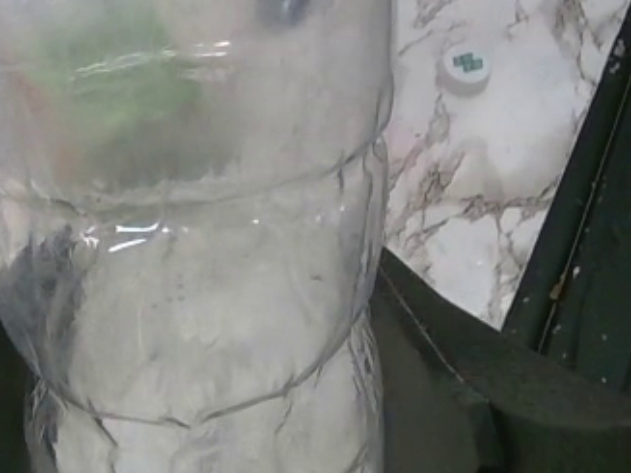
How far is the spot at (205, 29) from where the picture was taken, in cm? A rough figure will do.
~10 cm
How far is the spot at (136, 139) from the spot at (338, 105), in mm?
~29 mm
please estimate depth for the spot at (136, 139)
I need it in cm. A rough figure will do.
~10 cm
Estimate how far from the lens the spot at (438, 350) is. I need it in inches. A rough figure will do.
~4 in
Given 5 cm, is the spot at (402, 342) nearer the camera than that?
no
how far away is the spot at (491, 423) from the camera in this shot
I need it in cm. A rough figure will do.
~7 cm
